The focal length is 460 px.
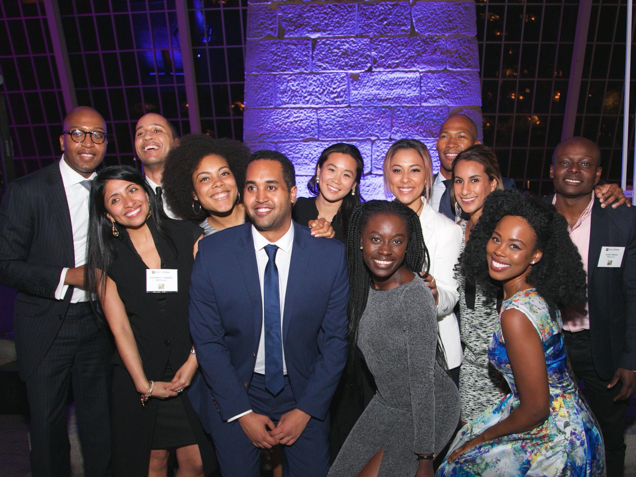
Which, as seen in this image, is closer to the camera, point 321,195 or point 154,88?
point 321,195

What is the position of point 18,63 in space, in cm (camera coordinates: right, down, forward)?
(-730, -428, 1165)

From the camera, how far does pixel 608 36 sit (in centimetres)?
1045

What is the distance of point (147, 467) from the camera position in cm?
230

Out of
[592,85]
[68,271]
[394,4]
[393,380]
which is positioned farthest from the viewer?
[592,85]

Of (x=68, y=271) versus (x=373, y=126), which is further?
(x=373, y=126)

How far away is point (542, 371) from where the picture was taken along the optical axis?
161cm

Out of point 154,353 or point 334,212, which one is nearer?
point 154,353

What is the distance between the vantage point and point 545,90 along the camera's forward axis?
433 inches

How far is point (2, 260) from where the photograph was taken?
2551mm

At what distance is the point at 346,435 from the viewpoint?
8.71 ft

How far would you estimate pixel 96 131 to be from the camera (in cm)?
280

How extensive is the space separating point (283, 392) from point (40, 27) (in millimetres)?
12529

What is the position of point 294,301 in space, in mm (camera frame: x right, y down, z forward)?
(-104, 283, 2057)

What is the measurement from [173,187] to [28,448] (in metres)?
2.26

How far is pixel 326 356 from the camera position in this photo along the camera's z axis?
2.11 metres

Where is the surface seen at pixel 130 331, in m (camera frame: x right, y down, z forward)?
(-0.93, 0.46, 2.35)

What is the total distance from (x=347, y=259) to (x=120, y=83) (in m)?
11.3

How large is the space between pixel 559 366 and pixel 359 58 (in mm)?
2796

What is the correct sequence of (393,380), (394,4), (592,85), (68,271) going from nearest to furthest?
(393,380), (68,271), (394,4), (592,85)

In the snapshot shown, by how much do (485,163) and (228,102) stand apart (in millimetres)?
9906

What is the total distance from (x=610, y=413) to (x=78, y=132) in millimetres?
3397

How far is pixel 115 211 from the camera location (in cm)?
236
